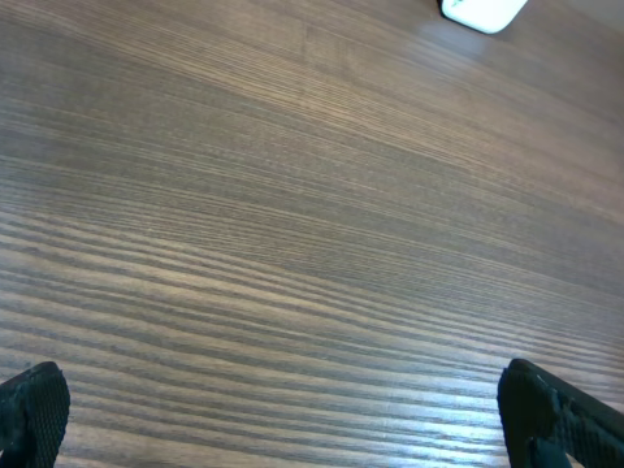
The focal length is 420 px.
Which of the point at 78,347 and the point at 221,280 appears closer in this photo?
the point at 78,347

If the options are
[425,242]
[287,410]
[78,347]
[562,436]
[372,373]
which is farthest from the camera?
[425,242]

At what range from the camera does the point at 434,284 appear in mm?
283

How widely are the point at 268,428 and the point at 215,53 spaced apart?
0.240 meters

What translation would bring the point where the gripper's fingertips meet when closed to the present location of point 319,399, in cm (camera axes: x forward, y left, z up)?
(12.0, -1.0, -5.1)

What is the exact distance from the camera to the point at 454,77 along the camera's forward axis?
1.339 ft

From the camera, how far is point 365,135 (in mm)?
318

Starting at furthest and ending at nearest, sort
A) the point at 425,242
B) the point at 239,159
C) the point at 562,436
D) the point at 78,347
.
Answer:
the point at 425,242
the point at 239,159
the point at 78,347
the point at 562,436

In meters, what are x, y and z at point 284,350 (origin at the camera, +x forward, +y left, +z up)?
(0.218, 0.015, -0.060)

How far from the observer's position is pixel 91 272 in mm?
193

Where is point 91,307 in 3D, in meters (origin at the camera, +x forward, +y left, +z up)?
(0.187, 0.101, -0.034)

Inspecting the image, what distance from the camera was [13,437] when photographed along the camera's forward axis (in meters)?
0.073

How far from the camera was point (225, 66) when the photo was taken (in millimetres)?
288

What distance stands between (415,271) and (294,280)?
0.088 metres

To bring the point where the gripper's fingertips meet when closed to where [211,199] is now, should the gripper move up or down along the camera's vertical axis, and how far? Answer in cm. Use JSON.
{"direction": "up", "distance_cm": 5.4}

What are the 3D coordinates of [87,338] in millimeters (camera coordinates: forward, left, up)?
(180, 100, -47)

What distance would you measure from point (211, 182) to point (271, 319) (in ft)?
0.282

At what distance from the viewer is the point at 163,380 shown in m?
0.187

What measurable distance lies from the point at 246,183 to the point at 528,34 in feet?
1.508

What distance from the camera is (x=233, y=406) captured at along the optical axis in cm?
19.5

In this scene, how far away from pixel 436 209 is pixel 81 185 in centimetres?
23.4

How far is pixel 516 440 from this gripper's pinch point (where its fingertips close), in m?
0.050

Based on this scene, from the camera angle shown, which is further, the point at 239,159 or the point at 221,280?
the point at 239,159

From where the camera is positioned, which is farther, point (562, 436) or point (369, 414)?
point (369, 414)

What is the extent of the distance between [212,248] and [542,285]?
253mm

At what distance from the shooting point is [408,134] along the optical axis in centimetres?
34.0

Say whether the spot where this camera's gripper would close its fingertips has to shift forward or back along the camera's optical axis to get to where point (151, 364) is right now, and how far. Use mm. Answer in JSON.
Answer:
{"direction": "forward", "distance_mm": 93}
